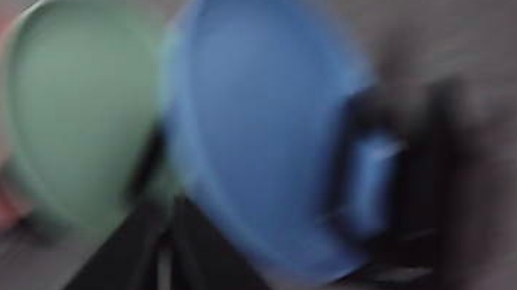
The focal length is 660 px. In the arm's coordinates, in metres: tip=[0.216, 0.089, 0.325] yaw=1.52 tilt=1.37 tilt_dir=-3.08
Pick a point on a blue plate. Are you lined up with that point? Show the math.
Blue plate: at (261, 115)
Where the gripper would land, going straight down: below the image
Error right in the image ~ -0.025 m
Error up in the image ~ 0.258 m
Image right, in the arm's axes = (cos(yaw), sin(yaw)) = (cos(1.52), sin(1.52)) = (0.051, 0.999)
Image up, in the arm's axes = (-sin(yaw), cos(yaw)) = (-0.999, 0.051)
Move = error right * image right + error up * image up = -0.025 * (0.051, 0.999) + 0.258 * (-0.999, 0.051) = (-0.259, -0.012) m
Goal = tip + move = (0.216, 0.089) + (-0.259, -0.012) = (-0.043, 0.077) m
Length of the move = sqrt((-0.259)**2 + (-0.012)**2) = 0.259 m
Lined up (within 0.02 m)? 0.259 >= 0.02, so no
